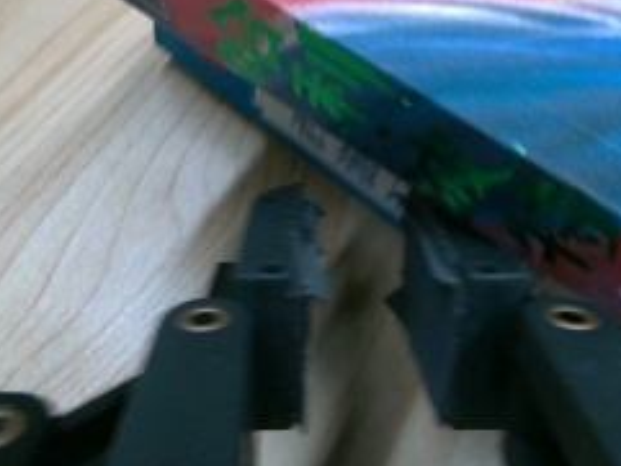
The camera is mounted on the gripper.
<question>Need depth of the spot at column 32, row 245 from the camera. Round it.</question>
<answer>About 5 inches</answer>
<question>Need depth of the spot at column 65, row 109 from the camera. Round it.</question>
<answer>About 5 inches</answer>
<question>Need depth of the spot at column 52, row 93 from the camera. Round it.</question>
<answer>About 5 inches</answer>
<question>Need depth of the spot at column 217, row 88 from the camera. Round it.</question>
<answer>About 5 inches</answer>
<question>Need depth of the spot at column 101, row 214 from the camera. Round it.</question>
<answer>About 5 inches</answer>
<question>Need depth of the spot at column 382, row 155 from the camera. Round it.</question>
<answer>About 4 inches</answer>
